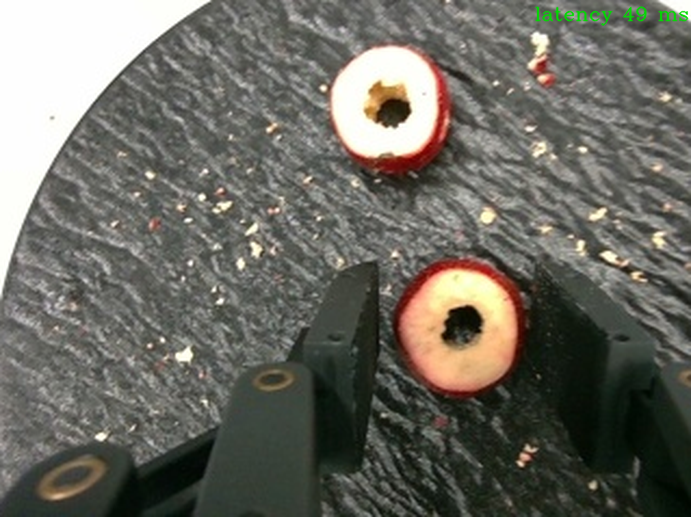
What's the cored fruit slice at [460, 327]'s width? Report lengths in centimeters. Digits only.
2.8
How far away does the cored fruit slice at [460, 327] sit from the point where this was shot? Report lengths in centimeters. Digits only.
10.7
